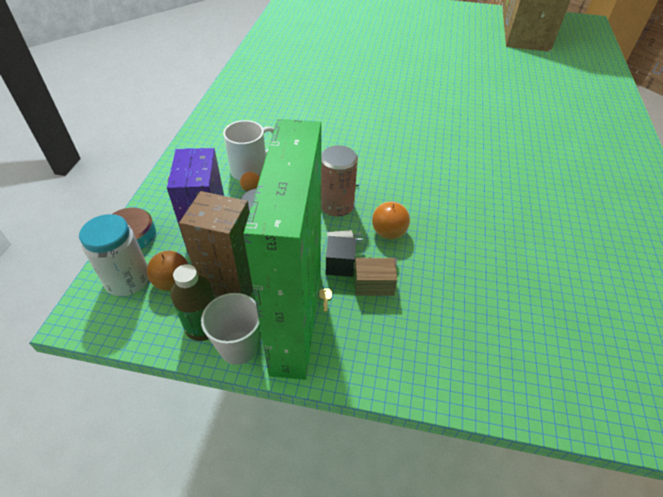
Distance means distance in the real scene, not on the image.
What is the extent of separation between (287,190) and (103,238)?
0.346 metres

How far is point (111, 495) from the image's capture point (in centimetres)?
127.8

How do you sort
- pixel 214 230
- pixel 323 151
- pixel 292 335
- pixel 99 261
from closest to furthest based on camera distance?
1. pixel 292 335
2. pixel 214 230
3. pixel 99 261
4. pixel 323 151

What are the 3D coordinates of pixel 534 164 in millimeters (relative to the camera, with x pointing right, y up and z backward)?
(435, 180, -1007)

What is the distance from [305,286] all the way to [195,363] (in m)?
0.256

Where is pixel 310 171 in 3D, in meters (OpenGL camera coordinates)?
(-0.023, 0.083, -0.510)

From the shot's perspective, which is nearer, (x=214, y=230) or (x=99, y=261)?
(x=214, y=230)

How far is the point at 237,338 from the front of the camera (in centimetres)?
71.1

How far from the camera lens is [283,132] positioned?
1.820ft

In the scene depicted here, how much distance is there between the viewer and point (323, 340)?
0.717 metres

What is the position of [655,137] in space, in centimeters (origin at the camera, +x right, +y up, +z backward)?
(74.3, 25.6, -108.1)

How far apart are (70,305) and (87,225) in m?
0.145

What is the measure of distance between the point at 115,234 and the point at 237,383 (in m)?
0.278

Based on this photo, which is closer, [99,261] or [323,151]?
[99,261]

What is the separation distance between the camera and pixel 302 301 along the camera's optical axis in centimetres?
52.6

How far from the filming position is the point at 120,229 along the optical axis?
692mm

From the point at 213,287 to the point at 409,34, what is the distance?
104.9 centimetres

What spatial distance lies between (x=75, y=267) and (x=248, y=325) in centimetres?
137.5

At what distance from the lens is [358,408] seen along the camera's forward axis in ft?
2.127

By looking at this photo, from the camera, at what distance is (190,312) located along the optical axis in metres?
0.653

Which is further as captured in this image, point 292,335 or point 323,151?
point 323,151

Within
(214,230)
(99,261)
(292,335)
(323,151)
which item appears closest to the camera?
(292,335)

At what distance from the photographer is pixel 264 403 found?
145.5 centimetres
